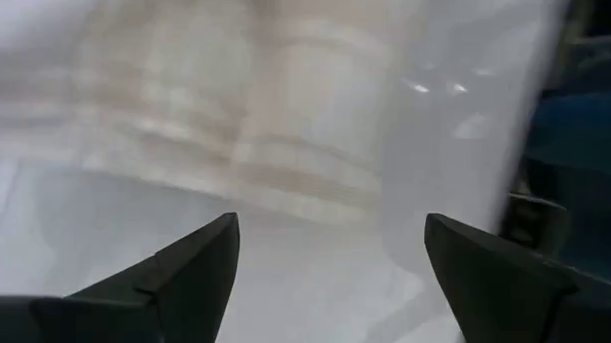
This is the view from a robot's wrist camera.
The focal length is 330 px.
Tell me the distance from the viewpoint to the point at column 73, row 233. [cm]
13.6 centimeters
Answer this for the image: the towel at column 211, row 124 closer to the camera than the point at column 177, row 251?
No
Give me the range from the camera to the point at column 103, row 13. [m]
0.133 meters
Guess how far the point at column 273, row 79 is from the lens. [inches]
6.7 inches
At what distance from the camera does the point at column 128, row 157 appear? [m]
0.143 meters
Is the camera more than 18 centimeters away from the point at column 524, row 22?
Yes
